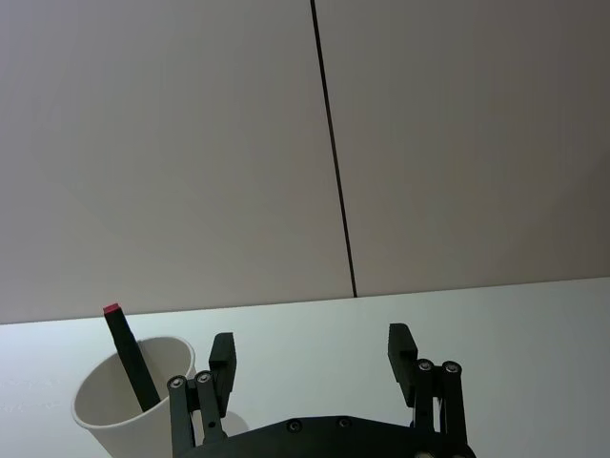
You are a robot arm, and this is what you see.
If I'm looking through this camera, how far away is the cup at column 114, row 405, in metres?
0.300 metres
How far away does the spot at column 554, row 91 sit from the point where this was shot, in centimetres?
37.4 centimetres
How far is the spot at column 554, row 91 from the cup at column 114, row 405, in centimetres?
49.9 centimetres
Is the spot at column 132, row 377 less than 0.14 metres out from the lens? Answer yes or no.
no
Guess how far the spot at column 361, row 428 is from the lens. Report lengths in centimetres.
10.9 centimetres
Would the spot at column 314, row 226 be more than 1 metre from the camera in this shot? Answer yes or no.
no
